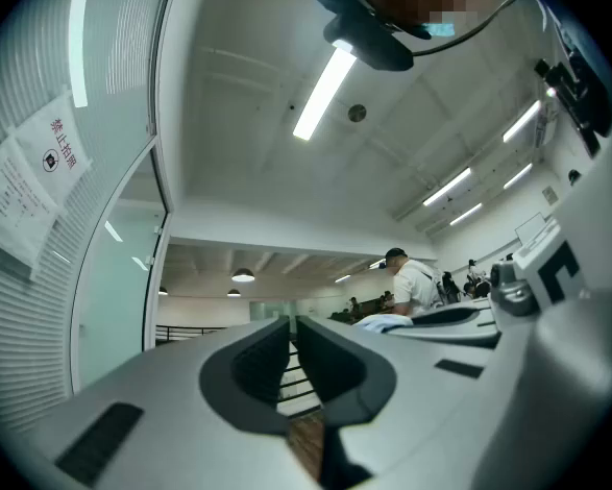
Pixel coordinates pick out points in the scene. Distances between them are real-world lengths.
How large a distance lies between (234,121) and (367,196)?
3412 millimetres

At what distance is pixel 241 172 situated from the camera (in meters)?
2.380

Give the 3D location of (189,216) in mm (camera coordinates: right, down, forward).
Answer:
(-1455, -354, 1656)

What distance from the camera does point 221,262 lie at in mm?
5424

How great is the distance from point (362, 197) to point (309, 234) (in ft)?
7.304

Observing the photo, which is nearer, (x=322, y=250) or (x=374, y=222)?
(x=322, y=250)

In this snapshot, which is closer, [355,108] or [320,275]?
[355,108]

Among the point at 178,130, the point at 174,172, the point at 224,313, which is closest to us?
the point at 178,130

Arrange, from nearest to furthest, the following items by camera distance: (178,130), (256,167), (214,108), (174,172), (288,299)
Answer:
1. (178,130)
2. (174,172)
3. (214,108)
4. (256,167)
5. (288,299)

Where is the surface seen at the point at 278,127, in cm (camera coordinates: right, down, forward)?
(-39.3, -178.9, 202.7)

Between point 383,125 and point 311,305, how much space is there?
6.912 m

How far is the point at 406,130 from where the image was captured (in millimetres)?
2265

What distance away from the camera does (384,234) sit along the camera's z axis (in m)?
3.799

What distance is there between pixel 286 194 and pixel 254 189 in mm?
558

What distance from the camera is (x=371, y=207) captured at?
4.054 meters

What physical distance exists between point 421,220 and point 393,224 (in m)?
1.797

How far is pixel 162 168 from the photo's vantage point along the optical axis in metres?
0.913

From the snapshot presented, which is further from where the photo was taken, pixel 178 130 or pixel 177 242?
pixel 177 242

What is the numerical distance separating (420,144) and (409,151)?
0.294m

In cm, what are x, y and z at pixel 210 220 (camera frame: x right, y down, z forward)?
(-121.8, -30.9, 178.4)

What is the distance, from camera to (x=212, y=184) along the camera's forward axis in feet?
6.642

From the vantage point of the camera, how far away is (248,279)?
3.380 meters

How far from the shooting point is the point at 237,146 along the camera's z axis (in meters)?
2.112
